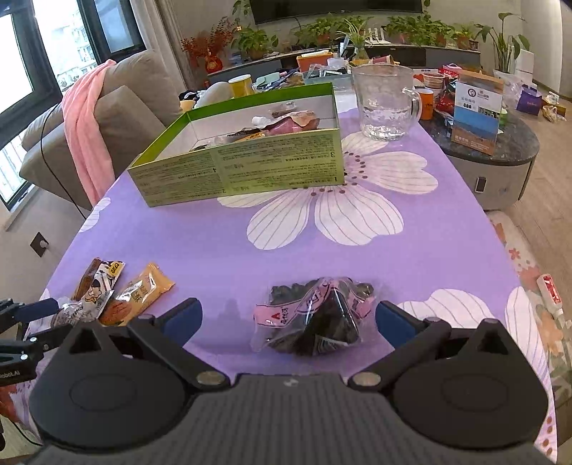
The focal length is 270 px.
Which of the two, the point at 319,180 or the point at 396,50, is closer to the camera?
the point at 319,180

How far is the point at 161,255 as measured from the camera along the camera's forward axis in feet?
0.900

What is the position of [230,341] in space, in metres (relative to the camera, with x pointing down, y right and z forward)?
(0.079, -0.045, 0.191)

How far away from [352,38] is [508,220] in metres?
1.045

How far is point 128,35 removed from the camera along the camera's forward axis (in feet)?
4.869

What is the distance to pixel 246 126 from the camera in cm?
45.6

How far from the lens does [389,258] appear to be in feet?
0.696

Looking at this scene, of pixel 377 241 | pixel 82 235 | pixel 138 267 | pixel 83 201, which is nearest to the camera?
pixel 377 241

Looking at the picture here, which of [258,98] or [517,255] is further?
[517,255]

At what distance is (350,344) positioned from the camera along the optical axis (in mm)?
158

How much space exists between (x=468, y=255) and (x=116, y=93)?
715mm

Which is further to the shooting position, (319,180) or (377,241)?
(319,180)

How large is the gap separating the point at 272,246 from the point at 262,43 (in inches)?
95.50

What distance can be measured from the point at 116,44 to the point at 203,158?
2.250m

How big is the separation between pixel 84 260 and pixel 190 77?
8.126ft

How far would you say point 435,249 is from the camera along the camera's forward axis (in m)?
0.207

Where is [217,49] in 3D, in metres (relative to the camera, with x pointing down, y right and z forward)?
(-1.760, -0.667, 1.977)

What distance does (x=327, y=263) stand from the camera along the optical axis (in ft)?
0.734

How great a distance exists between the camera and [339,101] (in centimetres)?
75.0

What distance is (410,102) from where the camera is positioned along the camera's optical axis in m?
0.297

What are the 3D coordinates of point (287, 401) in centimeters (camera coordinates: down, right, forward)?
(3.4, 0.0, 4.8)

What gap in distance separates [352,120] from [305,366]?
392 millimetres

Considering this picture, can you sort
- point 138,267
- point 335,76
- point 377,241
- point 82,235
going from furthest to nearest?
point 335,76, point 82,235, point 138,267, point 377,241
